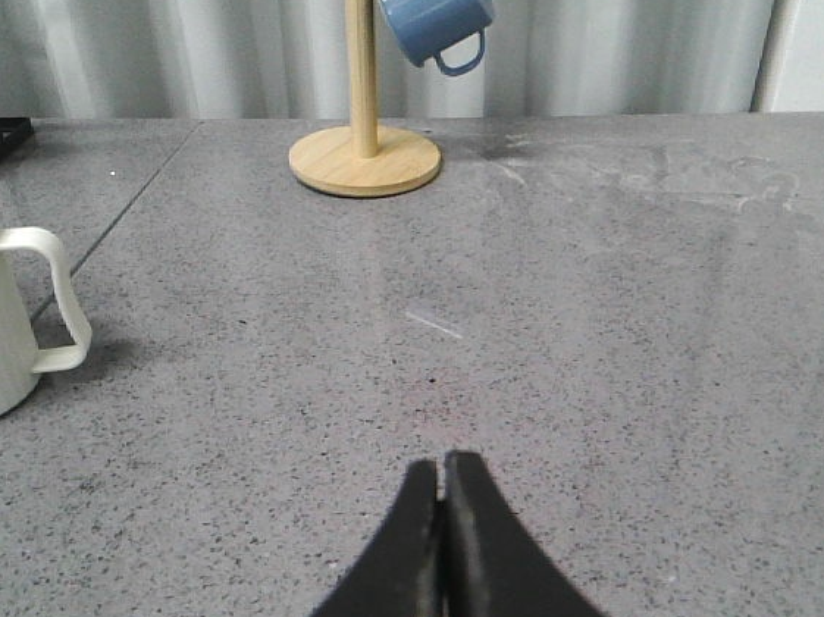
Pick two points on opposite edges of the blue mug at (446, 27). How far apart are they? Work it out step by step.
True size ≈ 7.1 cm
Edge pixels: (391, 27), (485, 27)
Size in pixels = 485 - 391 = 94 px
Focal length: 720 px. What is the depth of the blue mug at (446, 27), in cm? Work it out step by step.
Depth = focal length × true size / size in pixels = 720 × 7.1 / 94 = 54.4 cm
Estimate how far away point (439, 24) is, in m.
0.52
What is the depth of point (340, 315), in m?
0.43
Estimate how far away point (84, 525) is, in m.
0.30
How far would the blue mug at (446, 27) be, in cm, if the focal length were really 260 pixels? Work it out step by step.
Depth = focal length × true size / size in pixels = 260 × 7.1 / 94 = 19.6 cm
